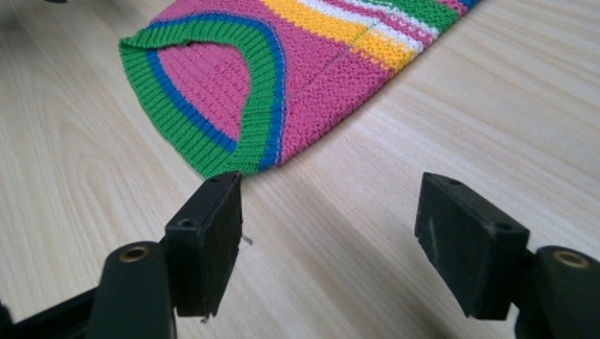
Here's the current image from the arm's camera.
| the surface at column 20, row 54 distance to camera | 10.1 in |
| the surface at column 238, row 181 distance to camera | 3.7 in |
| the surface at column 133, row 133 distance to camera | 7.3 in |
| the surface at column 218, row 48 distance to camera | 7.6 in |
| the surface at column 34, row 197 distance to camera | 7.3 in |
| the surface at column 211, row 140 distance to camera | 6.4 in |
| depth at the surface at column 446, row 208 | 3.2 in |
